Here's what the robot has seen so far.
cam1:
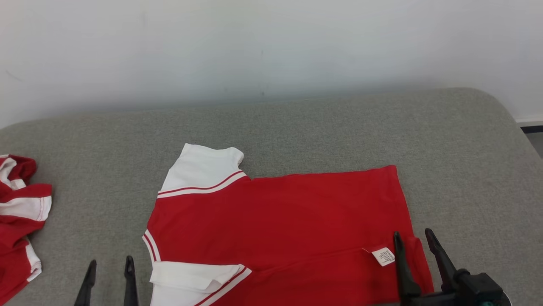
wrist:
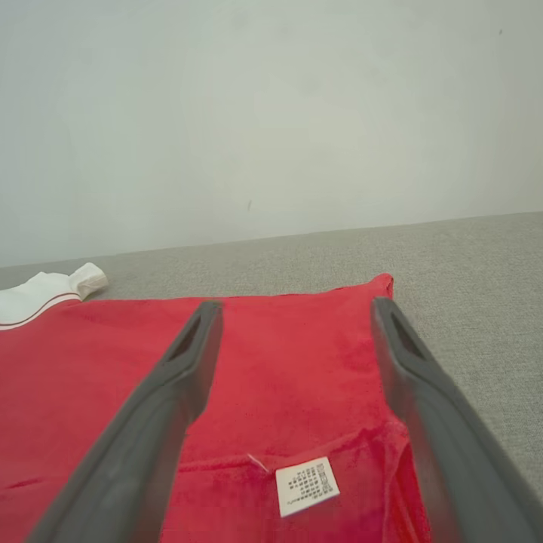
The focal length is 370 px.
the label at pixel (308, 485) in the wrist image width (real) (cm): 2.7
